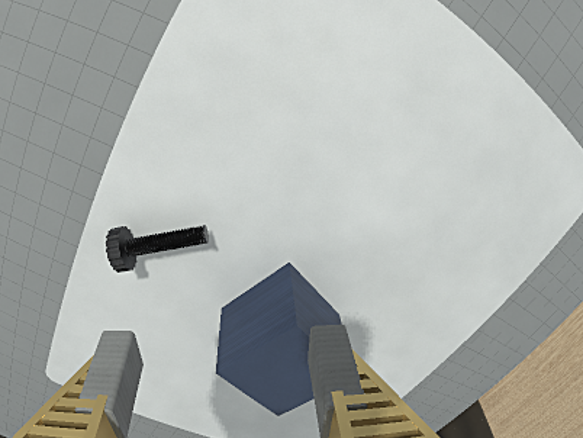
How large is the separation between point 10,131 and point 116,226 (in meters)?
0.08

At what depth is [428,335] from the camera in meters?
0.27

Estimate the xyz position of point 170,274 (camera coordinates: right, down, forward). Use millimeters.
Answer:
(-70, 32, 227)

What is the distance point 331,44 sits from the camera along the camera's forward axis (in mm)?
175

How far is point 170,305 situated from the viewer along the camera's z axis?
237 millimetres

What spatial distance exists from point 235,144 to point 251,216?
40 millimetres

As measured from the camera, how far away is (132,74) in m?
0.17

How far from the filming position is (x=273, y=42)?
0.17 m

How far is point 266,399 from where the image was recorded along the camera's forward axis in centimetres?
20.8

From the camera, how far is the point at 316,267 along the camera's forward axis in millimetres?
232

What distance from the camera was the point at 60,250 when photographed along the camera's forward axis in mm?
213

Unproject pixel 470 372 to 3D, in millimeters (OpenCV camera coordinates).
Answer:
(148, 119, 294)
